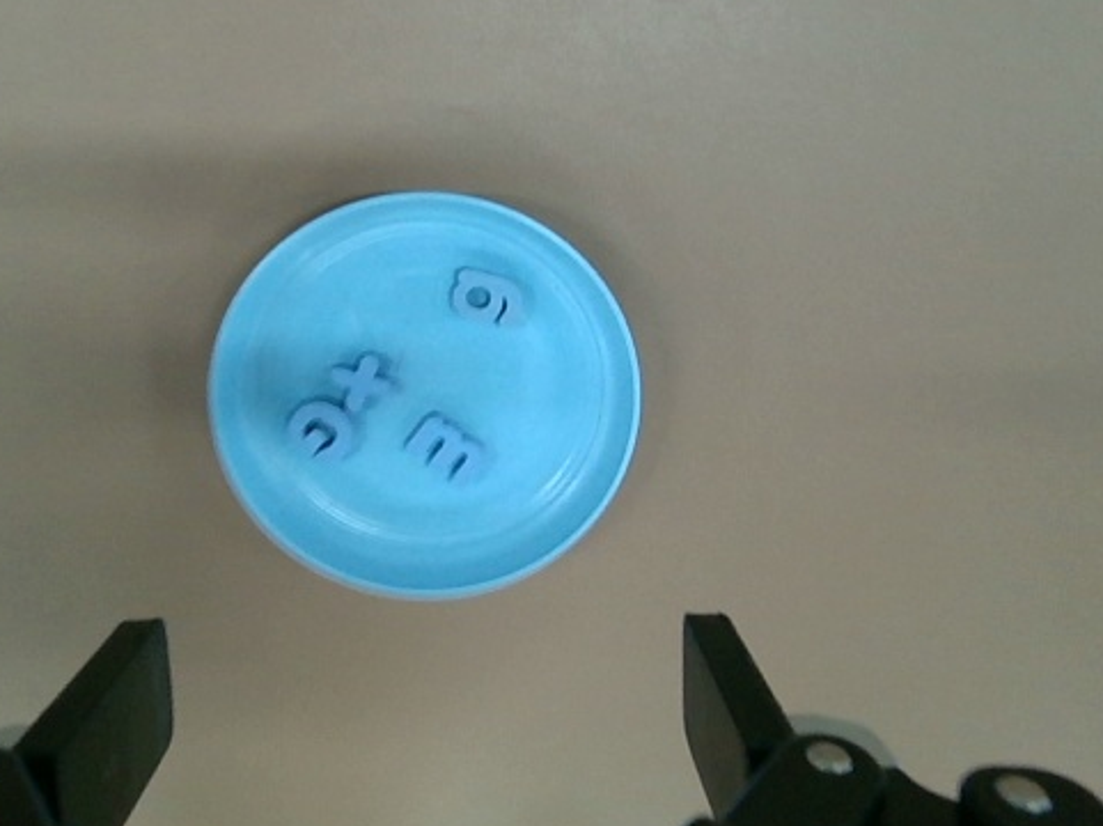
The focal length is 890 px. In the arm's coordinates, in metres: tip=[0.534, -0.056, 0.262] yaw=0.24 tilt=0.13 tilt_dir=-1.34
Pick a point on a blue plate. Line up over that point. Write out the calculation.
Blue plate: pixel (425, 384)
Where the gripper would land: (456, 304)
Error right in the picture ≈ -0.016 m
Error up in the picture ≈ -0.039 m
Picture right, in the arm's axes = (cos(yaw), sin(yaw)) = (cos(0.24), sin(0.24)) = (0.971, 0.238)
Picture up, in the arm's axes = (-sin(yaw), cos(yaw)) = (-0.238, 0.971)
Move = error right × picture right + error up × picture up = -0.016 × (0.971, 0.238) + (-0.039) × (-0.238, 0.971) = (-0.006, -0.042) m
New position = tip + move = (0.534, -0.056) + (-0.006, -0.042) = (0.528, -0.098) m
Distance to move = √((-0.006)² + (-0.042)²) = 0.042 m
Lined up before the move (within 0.02 m)? 0.042 ≥ 0.02, so no
